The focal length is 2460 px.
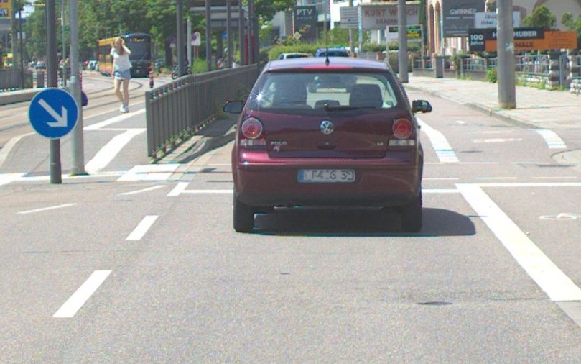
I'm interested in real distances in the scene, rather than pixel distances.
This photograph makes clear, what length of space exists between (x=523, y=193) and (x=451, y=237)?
5.82 m

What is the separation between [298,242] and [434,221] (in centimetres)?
163

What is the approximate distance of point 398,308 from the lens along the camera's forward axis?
14.1m

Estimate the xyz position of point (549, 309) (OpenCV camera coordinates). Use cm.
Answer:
(148, 72, 1407)

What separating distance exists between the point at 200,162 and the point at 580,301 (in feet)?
54.0

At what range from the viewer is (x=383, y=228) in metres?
20.2

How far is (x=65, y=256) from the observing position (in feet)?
58.5

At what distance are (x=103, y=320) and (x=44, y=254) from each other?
14.4 feet

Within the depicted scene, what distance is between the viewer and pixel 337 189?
1978 centimetres

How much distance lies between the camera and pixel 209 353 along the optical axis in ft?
39.5

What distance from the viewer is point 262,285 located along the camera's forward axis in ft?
50.9

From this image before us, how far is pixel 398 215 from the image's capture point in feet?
71.9

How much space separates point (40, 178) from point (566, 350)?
16.7 metres

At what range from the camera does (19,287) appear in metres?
15.5

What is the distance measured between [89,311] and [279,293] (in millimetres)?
1544

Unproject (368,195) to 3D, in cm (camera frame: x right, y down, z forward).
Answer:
(63, 10, 1987)

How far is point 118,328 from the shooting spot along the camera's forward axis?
1311 centimetres

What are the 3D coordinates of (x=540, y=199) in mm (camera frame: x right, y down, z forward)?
(2461, 174, 24193)
